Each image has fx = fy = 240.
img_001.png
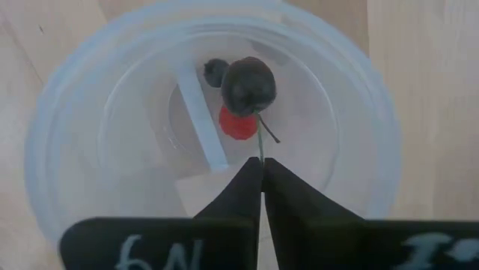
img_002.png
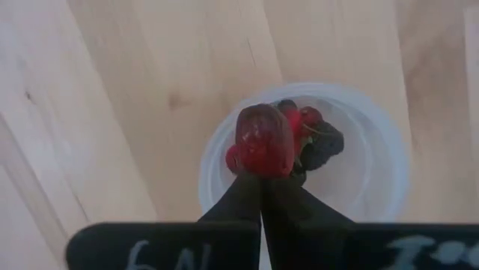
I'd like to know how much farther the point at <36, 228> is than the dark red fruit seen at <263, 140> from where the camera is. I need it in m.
0.131 m.
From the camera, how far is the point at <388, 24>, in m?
0.180 m.
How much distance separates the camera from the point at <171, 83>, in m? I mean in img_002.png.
0.194 m.
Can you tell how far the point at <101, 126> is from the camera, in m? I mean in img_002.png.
0.204 m.
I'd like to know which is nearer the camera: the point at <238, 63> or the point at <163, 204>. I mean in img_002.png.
The point at <238, 63>.
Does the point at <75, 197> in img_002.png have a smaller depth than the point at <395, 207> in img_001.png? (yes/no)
No.
